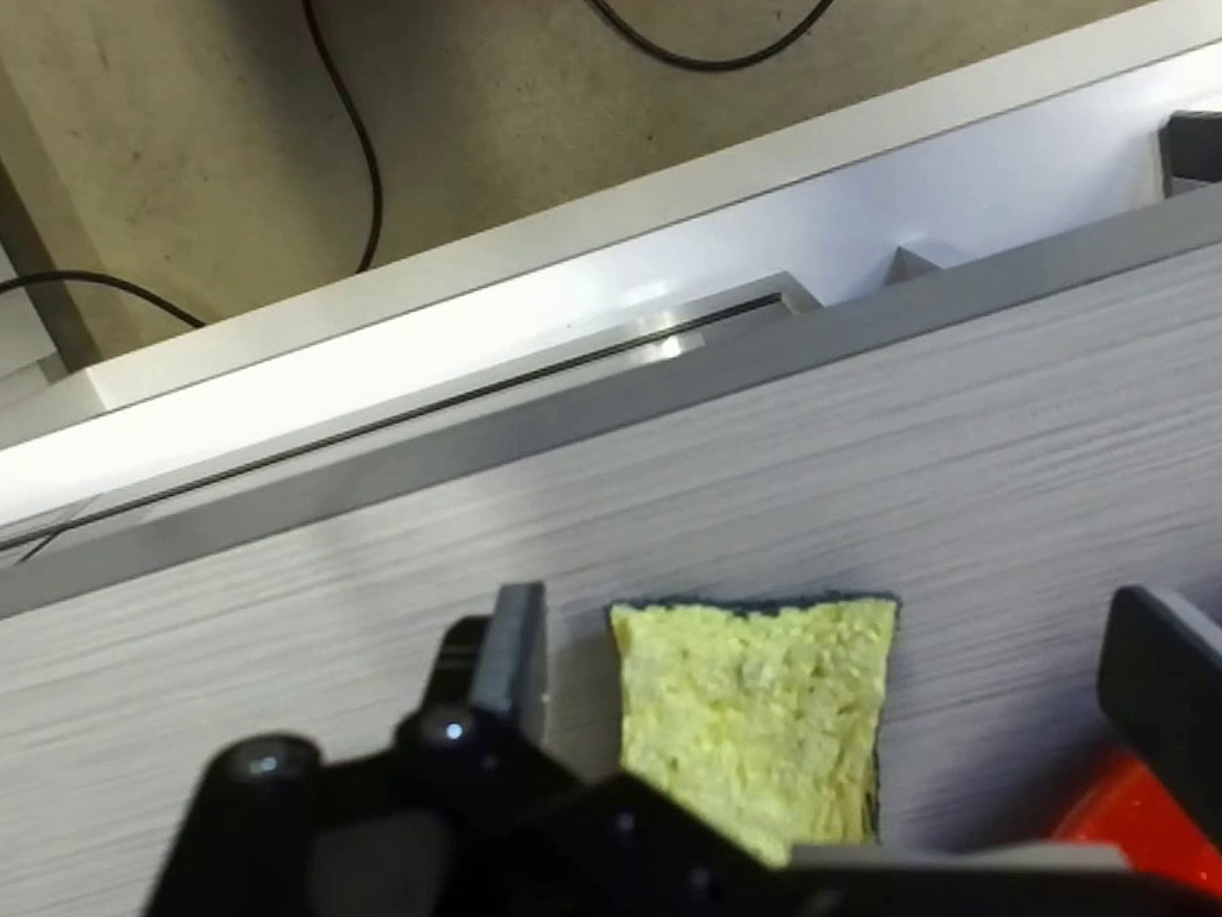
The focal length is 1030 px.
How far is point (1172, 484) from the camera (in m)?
0.19
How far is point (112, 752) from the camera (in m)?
0.21
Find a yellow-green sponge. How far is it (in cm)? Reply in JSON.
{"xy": [757, 715], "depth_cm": 18.5}
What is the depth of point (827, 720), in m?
0.18
